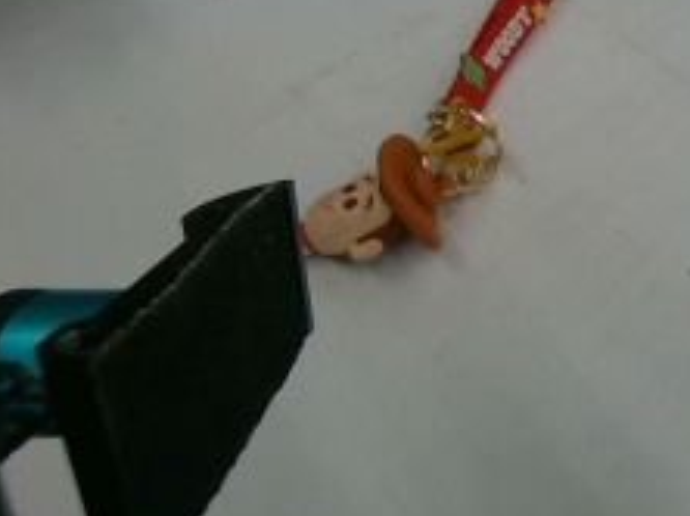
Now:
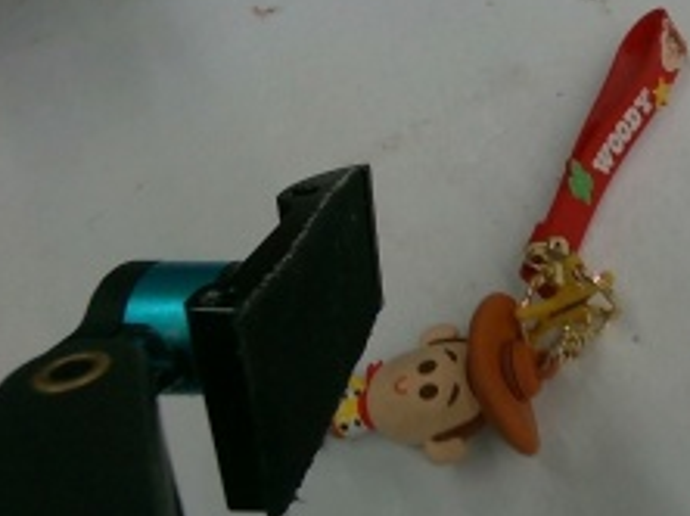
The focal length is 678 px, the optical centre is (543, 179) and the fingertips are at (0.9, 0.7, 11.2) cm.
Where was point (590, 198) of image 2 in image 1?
[482, 85]
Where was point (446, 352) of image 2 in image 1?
[363, 178]
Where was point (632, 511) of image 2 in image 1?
[517, 290]
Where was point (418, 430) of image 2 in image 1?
[343, 235]
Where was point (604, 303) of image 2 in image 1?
[492, 148]
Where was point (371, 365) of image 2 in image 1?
[308, 208]
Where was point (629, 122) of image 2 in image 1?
[512, 31]
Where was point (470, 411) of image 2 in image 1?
[384, 215]
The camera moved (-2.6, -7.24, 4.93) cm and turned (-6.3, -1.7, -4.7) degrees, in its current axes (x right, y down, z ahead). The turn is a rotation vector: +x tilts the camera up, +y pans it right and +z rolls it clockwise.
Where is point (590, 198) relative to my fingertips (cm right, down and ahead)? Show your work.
In image 1: (482, 85)
Lens distortion: small
Without the rotation = (482, 85) rotated by (6.3, 1.7, 4.7) degrees = (512, 4)
Disparity in y = 4 - 198 = -194 px
Pixels from centre = 4 - 179 = -175 px
Depth = (focal length * move down - pixels from centre * move ahead) / disparity = (678 * (-7.24) - (-175) * 4.93) / (-194) = (-4908.72 - (-862.75)) / (-194) = -4045.97 / (-194) = 20.9 cm
Right of the camera = (x - centre x) * depth / focal length = (590 - 543) * 20.9 / 678 = 1.4 cm
Down from the camera = (y - centre y) * depth / focal length = (198 - 179) * 20.9 / 678 = 0.6 cm
Offset = (right, down, depth) - fingertips = (1.4, 0.6, 20.9) - (0.9, 0.7, 11.2) = (0.5, -0.1, 9.7) cm
Would closing now pinch that exact spot? no
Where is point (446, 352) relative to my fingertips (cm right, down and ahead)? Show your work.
In image 1: (363, 178)
Lens distortion: small
Without the rotation = (363, 178) rotated by (6.3, 1.7, 4.7) degrees = (387, 90)
Disparity in y = 90 - 352 = -262 px
Pixels from centre = 90 - 179 = -89 px
Depth = (focal length * move down - pixels from centre * move ahead) / disparity = (678 * (-7.24) - (-89) * 4.93) / (-262) = (-4908.72 - (-438.77)) / (-262) = -4469.95 / (-262) = 17.1 cm
Right of the camera = (x - centre x) * depth / focal length = (446 - 543) * 17.1 / 678 = -2.4 cm
Down from the camera = (y - centre y) * depth / focal length = (352 - 179) * 17.1 / 678 = 4.4 cm
Offset = (right, down, depth) - fingertips = (-2.4, 4.4, 17.1) - (0.9, 0.7, 11.2) = (-3.3, 3.7, 5.9) cm
Would closing now pinch that exact spot? no
